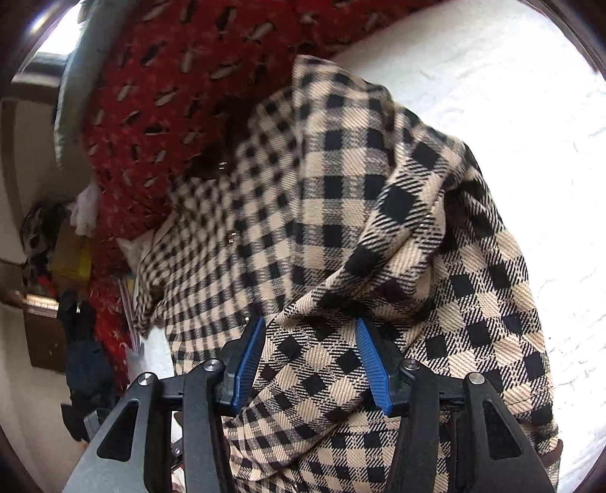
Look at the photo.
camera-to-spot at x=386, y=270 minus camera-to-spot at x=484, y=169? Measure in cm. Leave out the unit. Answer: -2.6
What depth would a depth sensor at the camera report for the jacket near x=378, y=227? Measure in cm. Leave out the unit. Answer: 9.7
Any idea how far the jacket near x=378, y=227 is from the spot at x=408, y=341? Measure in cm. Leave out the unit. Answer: 6.9
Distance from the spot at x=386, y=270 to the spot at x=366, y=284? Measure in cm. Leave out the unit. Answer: 1.2
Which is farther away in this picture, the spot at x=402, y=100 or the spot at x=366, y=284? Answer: spot at x=402, y=100
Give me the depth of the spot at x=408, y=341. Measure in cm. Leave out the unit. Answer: 11.6
